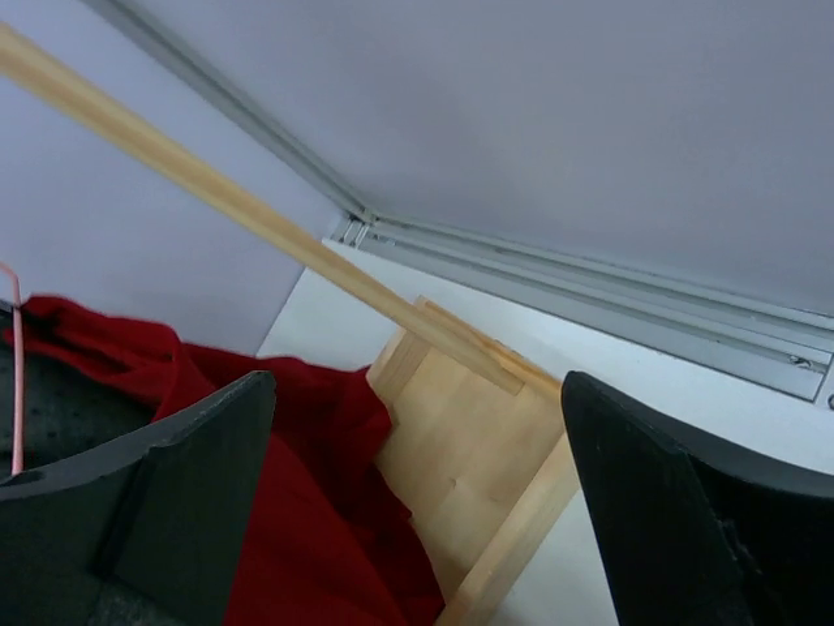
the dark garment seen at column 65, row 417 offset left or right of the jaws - 222 mm to the left
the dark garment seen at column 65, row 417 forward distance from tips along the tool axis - 76 mm
